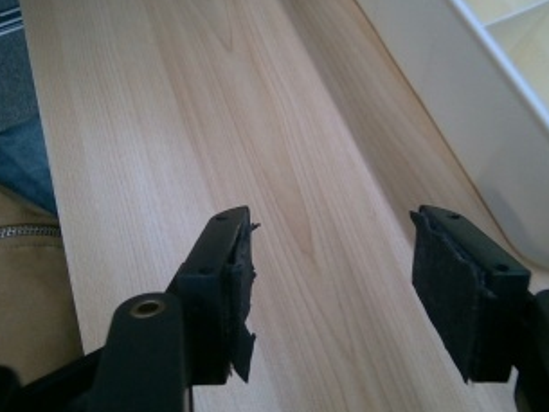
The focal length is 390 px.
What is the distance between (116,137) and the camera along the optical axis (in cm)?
23.9

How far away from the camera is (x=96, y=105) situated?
0.818ft

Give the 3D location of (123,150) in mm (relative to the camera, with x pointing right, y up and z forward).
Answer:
(-88, 33, 235)

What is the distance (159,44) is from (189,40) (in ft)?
0.067

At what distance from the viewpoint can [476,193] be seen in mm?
198

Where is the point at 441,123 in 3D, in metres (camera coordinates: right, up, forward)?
(0.089, 0.044, 0.202)

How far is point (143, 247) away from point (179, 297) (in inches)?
5.98

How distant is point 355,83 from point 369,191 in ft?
0.228

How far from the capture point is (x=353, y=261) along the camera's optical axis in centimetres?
19.4

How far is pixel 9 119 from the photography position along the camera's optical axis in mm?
1101

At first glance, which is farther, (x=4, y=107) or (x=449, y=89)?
(x=4, y=107)

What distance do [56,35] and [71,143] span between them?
0.290 ft

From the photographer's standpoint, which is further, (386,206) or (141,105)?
(141,105)

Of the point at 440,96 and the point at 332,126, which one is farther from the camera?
the point at 332,126

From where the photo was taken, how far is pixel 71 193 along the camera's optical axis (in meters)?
0.230

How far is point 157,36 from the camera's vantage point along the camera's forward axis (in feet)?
0.862

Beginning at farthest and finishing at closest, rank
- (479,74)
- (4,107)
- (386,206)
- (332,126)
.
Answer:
(4,107) → (332,126) → (386,206) → (479,74)

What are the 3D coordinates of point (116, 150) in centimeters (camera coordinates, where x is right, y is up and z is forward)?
(-9.2, 3.3, 23.6)

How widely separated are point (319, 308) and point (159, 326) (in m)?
0.136

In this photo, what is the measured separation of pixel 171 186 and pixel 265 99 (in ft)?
0.244

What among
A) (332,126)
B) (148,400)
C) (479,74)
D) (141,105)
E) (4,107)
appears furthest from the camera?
(4,107)

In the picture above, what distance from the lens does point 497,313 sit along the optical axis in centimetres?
6.6

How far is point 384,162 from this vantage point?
8.28 inches
